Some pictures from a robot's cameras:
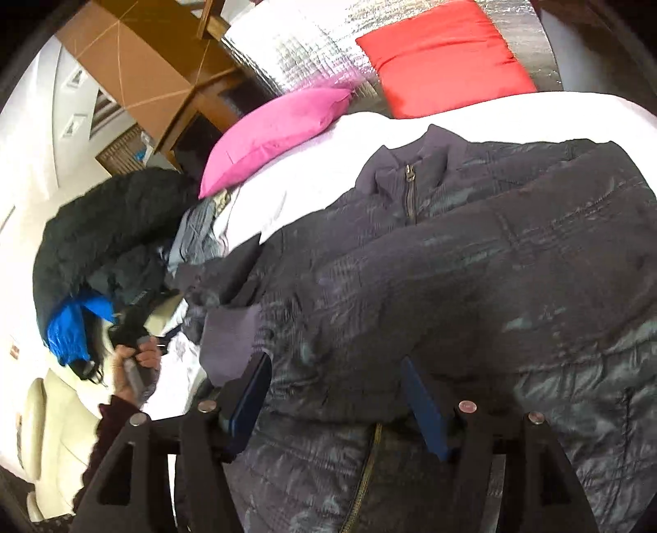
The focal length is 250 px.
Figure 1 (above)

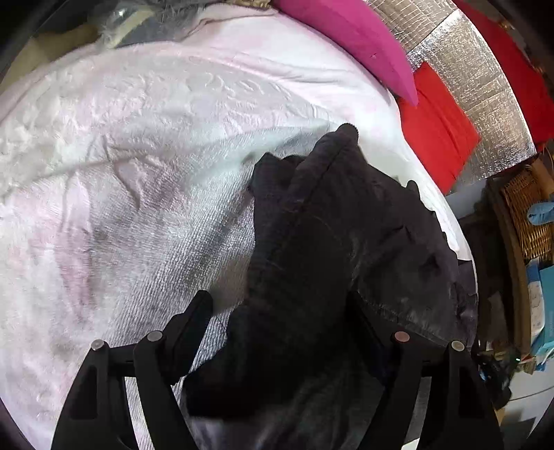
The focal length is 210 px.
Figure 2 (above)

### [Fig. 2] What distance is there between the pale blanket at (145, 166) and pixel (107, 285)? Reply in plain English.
The distance is about 3.0 inches.

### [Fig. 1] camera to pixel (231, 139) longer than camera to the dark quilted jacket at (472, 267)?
Yes

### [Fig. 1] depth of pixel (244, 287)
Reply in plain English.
12.3 inches.

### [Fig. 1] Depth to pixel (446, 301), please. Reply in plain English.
About 5.8 inches from the camera.

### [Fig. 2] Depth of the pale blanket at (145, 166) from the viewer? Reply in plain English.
4.4 inches.

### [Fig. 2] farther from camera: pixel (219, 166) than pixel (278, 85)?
No

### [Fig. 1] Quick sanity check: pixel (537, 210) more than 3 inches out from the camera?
Yes

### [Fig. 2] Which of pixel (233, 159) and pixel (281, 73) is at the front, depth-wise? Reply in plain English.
Pixel (233, 159) is closer to the camera.

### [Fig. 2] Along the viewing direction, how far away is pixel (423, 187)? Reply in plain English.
It's about 15.2 inches away.

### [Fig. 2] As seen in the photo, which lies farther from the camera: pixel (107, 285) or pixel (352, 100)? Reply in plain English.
Looks like pixel (352, 100).

